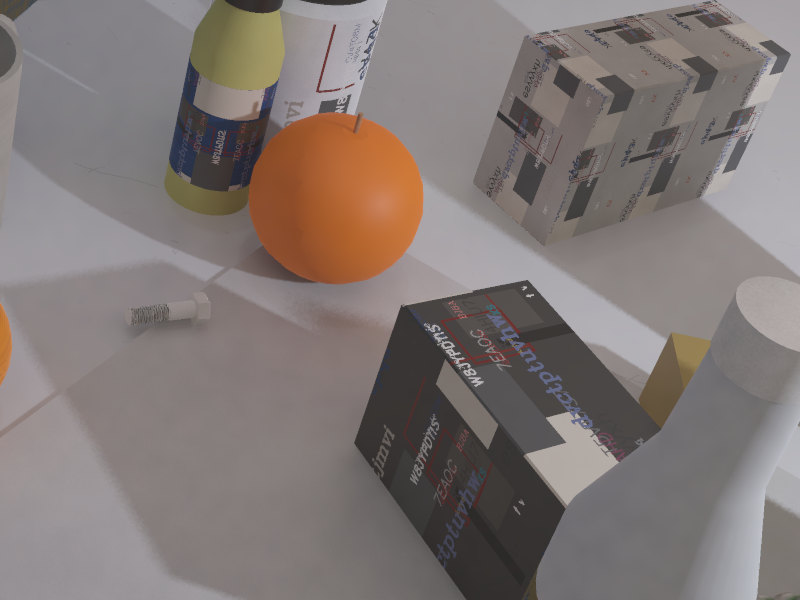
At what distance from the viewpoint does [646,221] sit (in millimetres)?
846

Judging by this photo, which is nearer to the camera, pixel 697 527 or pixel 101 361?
pixel 697 527

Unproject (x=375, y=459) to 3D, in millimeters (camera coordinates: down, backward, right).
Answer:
(66, -631, -10)

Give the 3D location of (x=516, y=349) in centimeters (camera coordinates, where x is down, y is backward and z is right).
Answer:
(1.9, -59.2, 4.5)

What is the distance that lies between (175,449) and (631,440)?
18.4 cm

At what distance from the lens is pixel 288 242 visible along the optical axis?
26.98 inches

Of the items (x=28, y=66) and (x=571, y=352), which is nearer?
(x=571, y=352)

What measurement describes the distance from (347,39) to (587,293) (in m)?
0.18

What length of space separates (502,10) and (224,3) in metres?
0.35

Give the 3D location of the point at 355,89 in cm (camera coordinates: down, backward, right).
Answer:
(-10.7, -77.2, -2.3)

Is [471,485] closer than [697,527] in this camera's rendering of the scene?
No

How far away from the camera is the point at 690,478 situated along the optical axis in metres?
0.40

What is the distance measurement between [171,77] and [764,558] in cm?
40.7

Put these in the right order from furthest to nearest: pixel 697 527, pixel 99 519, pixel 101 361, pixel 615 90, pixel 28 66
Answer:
pixel 28 66
pixel 615 90
pixel 101 361
pixel 99 519
pixel 697 527

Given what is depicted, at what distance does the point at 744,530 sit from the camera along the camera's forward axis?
409 mm

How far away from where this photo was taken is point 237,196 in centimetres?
74.5

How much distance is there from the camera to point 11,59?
658 millimetres

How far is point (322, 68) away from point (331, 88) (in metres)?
0.01

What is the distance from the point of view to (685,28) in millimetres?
828

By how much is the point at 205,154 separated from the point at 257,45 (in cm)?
6.3

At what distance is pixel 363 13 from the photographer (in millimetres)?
737

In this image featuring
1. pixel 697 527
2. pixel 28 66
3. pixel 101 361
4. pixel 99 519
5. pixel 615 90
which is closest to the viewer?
pixel 697 527

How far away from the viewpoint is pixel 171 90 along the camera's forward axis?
2.697 feet
